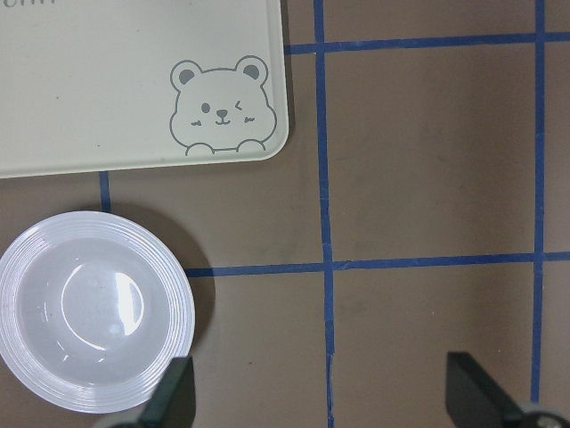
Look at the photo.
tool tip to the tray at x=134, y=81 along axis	306 mm
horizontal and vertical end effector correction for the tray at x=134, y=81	left by 178 mm; up by 168 mm
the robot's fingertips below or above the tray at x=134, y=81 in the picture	below
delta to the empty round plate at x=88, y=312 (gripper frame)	left by 239 mm; down by 89 mm; forward by 304 mm
